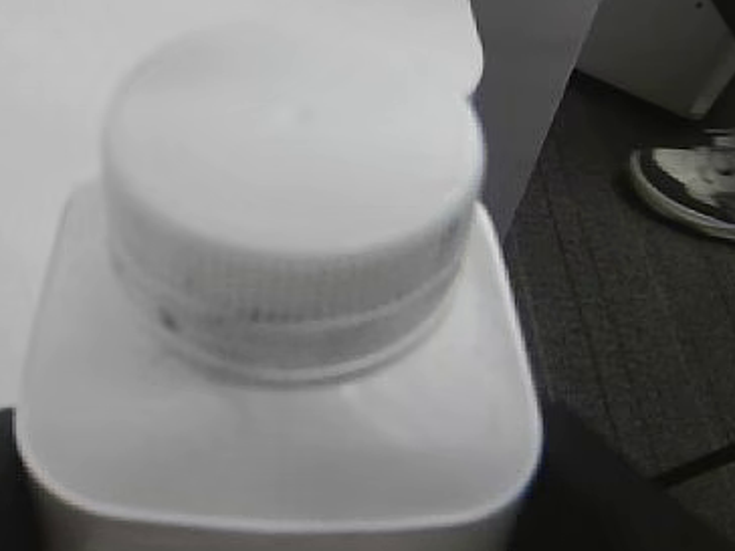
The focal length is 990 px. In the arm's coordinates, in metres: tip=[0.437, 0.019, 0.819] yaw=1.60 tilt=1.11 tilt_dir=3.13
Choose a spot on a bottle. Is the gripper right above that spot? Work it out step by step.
Bottle: at (279, 485)
Spot straight below the gripper: (281, 484)
Offset right in the picture ≈ -0.002 m
Offset up in the picture ≈ -0.011 m
Picture right, in the arm's axes = (cos(yaw), sin(yaw)) = (cos(1.60), sin(1.60)) = (-0.029, 1.000)
Picture up, in the arm's axes = (-sin(yaw), cos(yaw)) = (-1.000, -0.029)
Move = offset right × picture right + offset up × picture up = -0.002 × (-0.029, 1.000) + (-0.011) × (-1.000, -0.029) = (0.011, -0.002) m
Goal = tip + move = (0.437, 0.019) + (0.011, -0.002) = (0.448, 0.017) m
Distance to move = √(0.011² + (-0.002)²) = 0.011 m
Lined up (within 0.02 m)? 0.011 < 0.02, so yes
